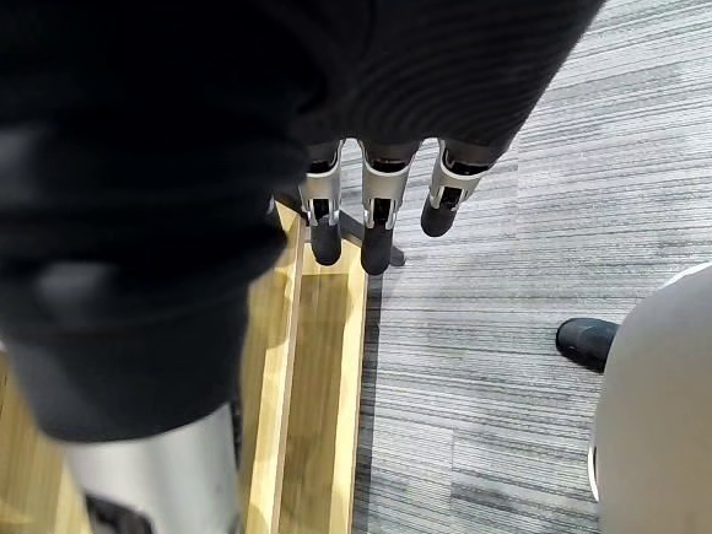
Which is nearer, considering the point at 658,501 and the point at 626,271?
the point at 658,501

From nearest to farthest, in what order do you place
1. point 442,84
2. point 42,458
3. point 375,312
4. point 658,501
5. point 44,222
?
point 44,222
point 442,84
point 658,501
point 42,458
point 375,312

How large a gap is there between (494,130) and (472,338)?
0.542 m

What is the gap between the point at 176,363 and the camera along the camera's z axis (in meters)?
0.049

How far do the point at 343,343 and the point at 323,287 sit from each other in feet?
0.314

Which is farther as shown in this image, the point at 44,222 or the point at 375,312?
the point at 375,312

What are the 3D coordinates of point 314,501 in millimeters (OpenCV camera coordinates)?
(-62, 356, 545)

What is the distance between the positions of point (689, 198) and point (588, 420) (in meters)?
0.318

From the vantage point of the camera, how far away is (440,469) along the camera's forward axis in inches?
22.20

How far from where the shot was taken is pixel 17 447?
0.341 m

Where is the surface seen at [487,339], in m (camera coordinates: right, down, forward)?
(0.203, 0.112, 0.567)

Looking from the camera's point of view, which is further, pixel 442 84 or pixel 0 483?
pixel 0 483

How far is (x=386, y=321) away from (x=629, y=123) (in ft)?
1.523

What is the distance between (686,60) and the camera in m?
0.516

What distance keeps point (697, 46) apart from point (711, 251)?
290 mm

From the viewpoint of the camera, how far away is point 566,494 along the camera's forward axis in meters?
0.482

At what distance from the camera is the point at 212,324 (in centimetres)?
5.2

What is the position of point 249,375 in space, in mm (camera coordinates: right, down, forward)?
(-120, 122, 411)

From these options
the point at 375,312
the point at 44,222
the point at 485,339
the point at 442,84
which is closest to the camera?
the point at 44,222

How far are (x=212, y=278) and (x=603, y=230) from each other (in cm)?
60.0

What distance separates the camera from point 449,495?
55.1 centimetres

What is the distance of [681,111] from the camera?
50.8 centimetres

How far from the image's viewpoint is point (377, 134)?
0.248 feet
